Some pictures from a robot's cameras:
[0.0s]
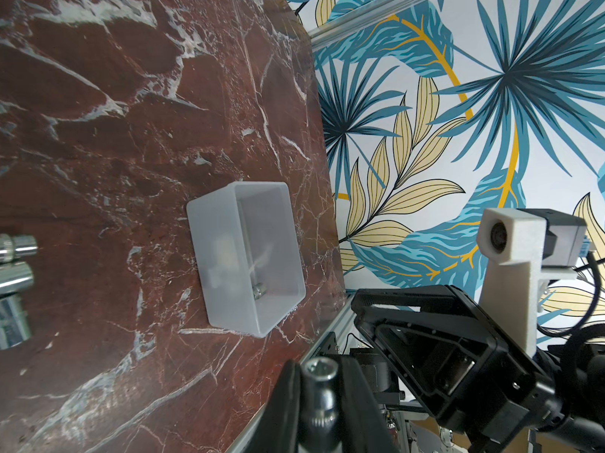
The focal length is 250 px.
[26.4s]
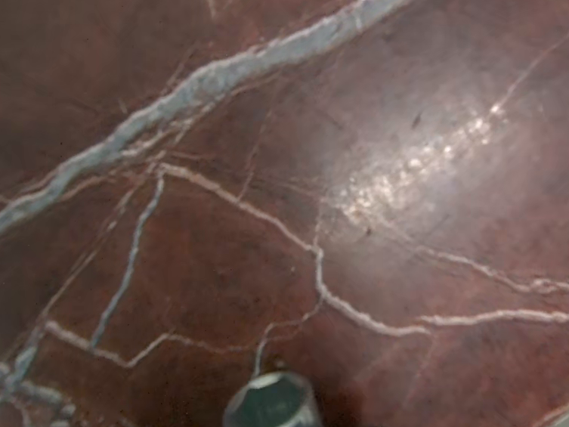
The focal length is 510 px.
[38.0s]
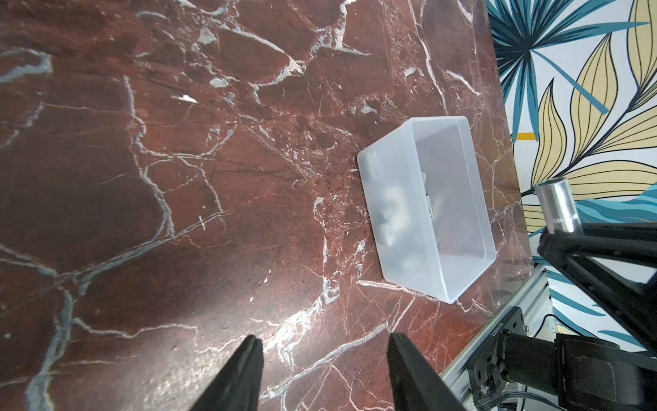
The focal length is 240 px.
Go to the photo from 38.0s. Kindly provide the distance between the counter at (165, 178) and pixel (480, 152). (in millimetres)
Straight line: 485 millimetres.
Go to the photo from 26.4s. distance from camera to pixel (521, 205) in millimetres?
102 millimetres, roughly.
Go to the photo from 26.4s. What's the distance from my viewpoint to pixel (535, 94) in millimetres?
The depth is 97 millimetres.
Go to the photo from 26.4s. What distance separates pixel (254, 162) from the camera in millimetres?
About 91 millimetres.
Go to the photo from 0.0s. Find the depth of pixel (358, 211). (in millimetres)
Pixel (358, 211) sits about 751 millimetres away.
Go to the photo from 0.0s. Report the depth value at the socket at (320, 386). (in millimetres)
Around 77 millimetres.
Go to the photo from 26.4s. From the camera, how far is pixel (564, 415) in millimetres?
It's about 114 millimetres away.
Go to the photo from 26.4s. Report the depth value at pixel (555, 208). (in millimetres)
It's 103 millimetres away.
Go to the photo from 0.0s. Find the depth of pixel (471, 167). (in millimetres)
It's about 614 millimetres away.
